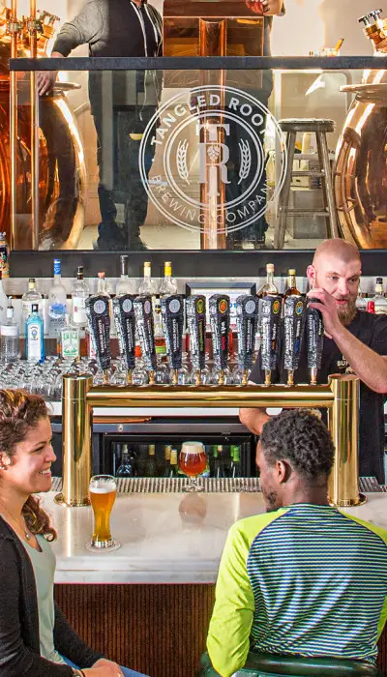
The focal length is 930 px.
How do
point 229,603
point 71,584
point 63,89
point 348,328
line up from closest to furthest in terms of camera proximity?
point 229,603 < point 71,584 < point 348,328 < point 63,89

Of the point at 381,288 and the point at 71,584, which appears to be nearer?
the point at 71,584

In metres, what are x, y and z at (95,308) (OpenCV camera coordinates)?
(-0.27, -0.08, 2.58)

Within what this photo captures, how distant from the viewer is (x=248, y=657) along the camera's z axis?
1830 millimetres

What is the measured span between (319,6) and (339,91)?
97.4 inches

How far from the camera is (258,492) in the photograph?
2730 mm

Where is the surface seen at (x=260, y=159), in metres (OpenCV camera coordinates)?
(0.36, -0.95, 4.91)

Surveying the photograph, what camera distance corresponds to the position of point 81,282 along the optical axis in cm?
496

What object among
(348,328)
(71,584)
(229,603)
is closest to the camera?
(229,603)

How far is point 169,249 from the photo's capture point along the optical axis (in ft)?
16.4

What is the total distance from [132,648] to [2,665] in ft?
2.08

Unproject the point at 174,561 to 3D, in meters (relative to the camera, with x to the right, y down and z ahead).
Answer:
(-0.04, 0.53, 2.21)

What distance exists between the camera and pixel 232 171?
16.2 feet

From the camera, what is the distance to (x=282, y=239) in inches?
195

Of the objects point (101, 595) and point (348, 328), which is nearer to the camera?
point (101, 595)

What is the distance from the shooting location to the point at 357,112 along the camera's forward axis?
4.90m

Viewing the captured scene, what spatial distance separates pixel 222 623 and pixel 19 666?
40 cm

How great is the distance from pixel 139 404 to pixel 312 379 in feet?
1.68

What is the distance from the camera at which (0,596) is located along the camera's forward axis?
1746 millimetres

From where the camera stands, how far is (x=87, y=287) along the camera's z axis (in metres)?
4.99

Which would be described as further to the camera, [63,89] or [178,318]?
[63,89]

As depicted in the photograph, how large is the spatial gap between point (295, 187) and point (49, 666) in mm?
3493

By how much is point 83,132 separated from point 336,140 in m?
1.34
